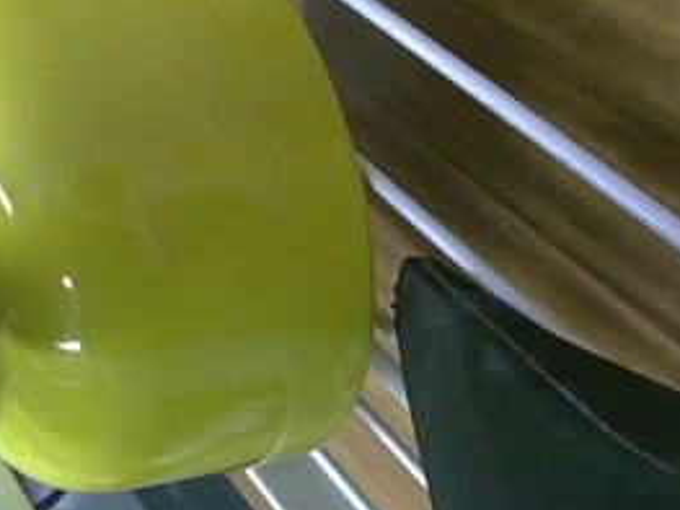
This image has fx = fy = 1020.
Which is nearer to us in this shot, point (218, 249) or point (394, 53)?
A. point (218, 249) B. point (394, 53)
A. point (218, 249)
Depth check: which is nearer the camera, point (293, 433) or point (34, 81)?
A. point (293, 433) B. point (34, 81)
B. point (34, 81)
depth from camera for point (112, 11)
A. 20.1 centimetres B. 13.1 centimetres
B. 13.1 centimetres
